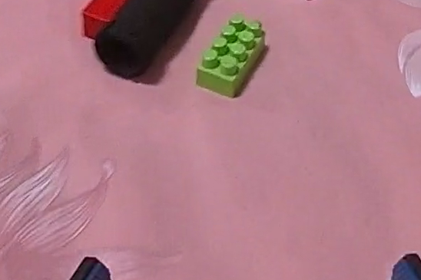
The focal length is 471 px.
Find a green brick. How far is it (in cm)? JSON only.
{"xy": [231, 56], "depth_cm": 24.1}
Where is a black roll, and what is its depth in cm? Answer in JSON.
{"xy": [151, 15], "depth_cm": 24.0}
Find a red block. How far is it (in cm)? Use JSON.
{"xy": [110, 4], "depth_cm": 25.1}
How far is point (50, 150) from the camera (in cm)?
21.0
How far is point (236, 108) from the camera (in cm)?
23.8
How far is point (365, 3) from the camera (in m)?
0.29
